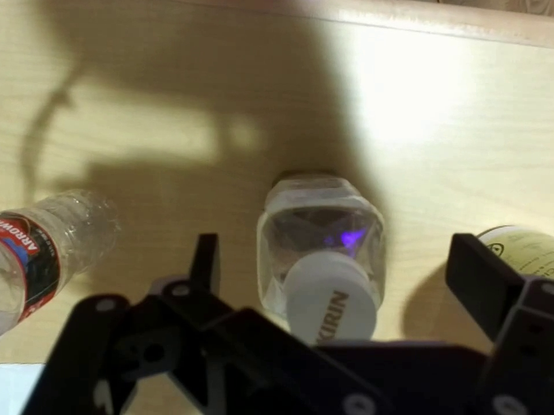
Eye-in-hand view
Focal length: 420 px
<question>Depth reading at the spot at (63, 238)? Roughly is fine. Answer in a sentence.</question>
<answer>In camera coordinates, the spot at (63, 238) has a depth of 28 cm.</answer>
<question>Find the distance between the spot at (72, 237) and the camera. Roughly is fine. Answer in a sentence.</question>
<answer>In camera coordinates, the spot at (72, 237) has a depth of 29 cm.</answer>
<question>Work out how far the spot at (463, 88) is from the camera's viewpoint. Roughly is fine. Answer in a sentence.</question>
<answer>The scene depth at the spot at (463, 88) is 35 cm.</answer>
